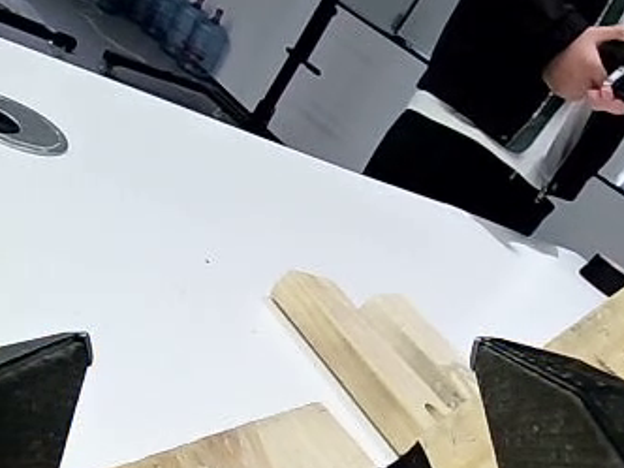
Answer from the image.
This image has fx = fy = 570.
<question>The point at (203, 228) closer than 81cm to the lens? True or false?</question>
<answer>true</answer>
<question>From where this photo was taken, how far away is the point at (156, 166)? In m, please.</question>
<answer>Around 0.375m.</answer>
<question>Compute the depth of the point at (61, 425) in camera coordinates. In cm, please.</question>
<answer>8.6cm, roughly.</answer>
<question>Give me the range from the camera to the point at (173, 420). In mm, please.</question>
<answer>194mm, roughly.</answer>
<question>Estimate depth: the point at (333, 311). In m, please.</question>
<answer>I'd estimate 0.293m.</answer>
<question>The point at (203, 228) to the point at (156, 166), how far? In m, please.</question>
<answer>approx 0.067m</answer>
